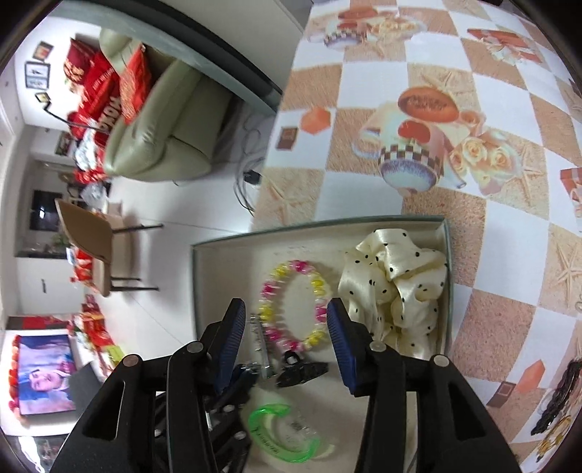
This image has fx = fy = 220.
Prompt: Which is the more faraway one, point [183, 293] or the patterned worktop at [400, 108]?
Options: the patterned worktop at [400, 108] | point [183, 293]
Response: point [183, 293]

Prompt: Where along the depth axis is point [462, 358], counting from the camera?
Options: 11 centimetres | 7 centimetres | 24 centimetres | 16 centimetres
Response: 11 centimetres

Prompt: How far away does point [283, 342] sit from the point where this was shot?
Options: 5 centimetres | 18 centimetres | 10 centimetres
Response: 18 centimetres

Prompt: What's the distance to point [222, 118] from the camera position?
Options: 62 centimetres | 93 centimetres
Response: 93 centimetres

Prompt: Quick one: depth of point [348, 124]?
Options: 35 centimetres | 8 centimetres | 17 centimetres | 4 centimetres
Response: 17 centimetres

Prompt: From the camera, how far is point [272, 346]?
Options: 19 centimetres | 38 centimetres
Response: 19 centimetres

